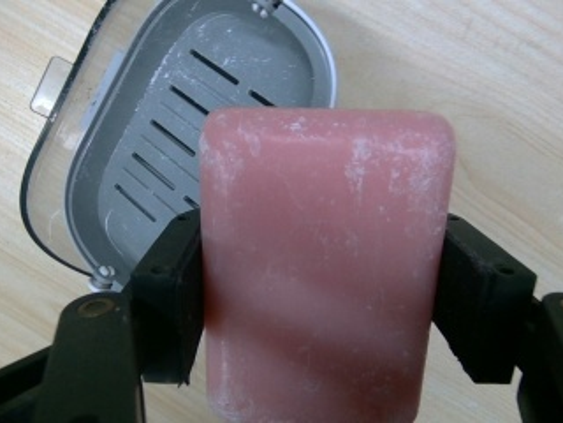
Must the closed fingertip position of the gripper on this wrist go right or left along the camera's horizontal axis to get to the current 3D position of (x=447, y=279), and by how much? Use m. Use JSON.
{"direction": "right", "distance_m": 0.027}

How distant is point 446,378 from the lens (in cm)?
20.0

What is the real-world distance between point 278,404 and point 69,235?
0.115 m

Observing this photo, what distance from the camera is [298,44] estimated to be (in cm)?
13.0

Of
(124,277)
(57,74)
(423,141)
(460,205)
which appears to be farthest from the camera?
(460,205)

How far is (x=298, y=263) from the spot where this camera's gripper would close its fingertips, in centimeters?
3.5

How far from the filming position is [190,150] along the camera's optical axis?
156mm

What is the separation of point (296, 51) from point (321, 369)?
10.3 cm

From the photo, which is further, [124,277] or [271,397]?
[124,277]

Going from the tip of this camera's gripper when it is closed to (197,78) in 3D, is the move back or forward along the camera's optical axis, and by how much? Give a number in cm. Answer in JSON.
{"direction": "forward", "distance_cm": 4.0}

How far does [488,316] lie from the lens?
0.070m

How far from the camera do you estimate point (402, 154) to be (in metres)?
0.071

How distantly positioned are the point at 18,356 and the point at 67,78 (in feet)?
0.608

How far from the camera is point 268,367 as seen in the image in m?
0.084

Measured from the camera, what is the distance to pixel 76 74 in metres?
0.122

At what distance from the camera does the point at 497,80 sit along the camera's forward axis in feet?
0.553

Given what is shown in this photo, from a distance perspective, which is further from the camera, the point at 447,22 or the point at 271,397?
the point at 447,22

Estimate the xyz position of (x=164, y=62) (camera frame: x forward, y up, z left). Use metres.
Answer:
(0.156, 0.061, 0.048)

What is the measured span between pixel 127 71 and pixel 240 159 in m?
0.102

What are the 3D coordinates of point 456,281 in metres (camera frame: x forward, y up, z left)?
(0.079, -0.014, -0.036)

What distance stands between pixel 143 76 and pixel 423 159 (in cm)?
12.6

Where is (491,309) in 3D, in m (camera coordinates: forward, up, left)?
(0.070, -0.018, -0.039)

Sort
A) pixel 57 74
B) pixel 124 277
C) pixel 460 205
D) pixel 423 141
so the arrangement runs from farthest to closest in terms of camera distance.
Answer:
pixel 460 205 > pixel 124 277 > pixel 57 74 > pixel 423 141

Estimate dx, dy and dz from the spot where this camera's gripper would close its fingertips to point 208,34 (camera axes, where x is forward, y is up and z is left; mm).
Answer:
(37, 76, 37)

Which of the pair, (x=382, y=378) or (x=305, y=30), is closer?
(x=382, y=378)

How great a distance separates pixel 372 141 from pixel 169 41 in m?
0.115

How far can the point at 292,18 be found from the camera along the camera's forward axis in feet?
0.409
